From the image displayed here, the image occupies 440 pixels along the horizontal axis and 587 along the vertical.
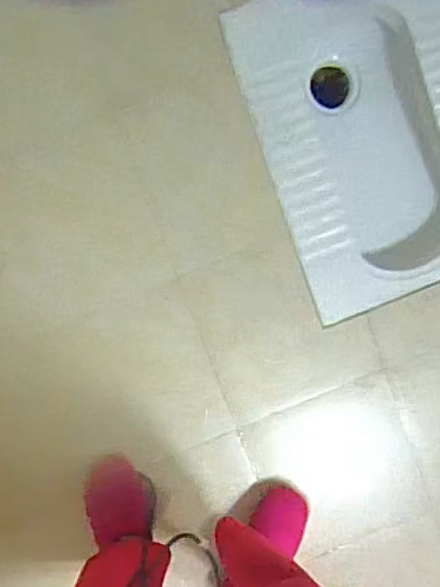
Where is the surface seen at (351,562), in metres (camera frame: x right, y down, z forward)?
(0.253, 0.516, 1.158)

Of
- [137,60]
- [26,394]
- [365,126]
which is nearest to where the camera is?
[137,60]

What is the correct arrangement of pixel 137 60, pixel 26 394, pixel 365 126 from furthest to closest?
1. pixel 365 126
2. pixel 26 394
3. pixel 137 60

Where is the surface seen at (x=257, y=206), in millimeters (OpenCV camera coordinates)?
(60, -139, 1083)

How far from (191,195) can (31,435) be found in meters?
0.533

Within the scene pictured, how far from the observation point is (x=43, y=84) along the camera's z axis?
1.072 metres

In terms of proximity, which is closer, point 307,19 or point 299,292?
point 299,292

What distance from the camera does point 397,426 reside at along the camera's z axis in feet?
3.787

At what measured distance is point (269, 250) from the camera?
1.103 metres

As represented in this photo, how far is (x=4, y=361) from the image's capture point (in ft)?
3.763

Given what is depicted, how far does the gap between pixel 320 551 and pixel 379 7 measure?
38.79 inches

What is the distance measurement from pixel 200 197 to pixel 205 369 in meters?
0.297

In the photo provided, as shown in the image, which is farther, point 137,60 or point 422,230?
point 422,230

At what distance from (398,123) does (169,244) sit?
0.501 meters

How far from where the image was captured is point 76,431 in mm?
1158

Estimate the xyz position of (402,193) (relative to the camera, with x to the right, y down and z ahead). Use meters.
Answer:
(0.347, -0.184, 1.256)

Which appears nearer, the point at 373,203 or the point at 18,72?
the point at 18,72

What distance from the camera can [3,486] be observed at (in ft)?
3.765

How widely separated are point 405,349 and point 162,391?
44.3cm

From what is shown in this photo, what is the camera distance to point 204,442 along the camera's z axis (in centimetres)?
112.3

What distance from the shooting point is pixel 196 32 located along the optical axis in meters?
1.063

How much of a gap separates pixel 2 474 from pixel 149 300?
0.439m

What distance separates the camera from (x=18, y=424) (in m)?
1.153
